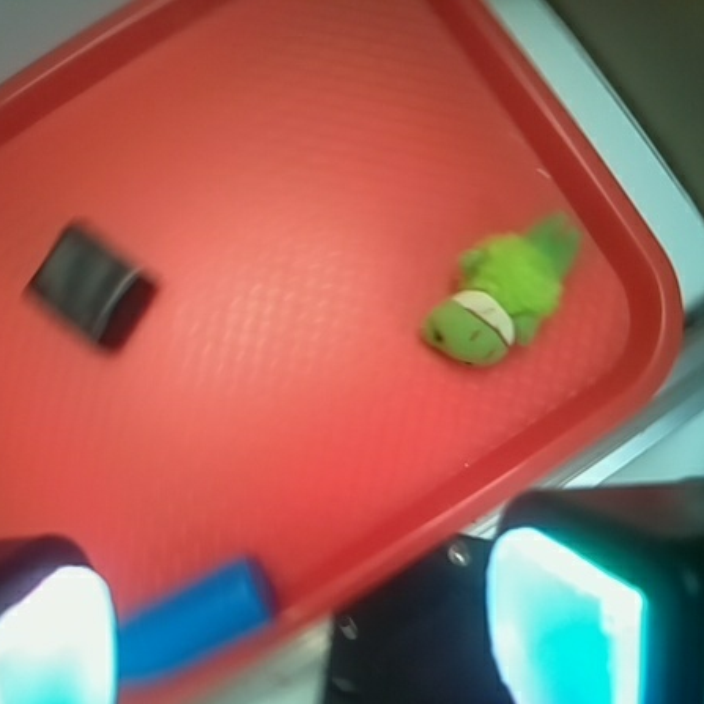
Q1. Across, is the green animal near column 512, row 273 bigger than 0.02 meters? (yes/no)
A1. Yes

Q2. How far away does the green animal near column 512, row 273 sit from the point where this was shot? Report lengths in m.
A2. 0.22 meters

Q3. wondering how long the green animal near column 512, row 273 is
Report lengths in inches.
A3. 3 inches

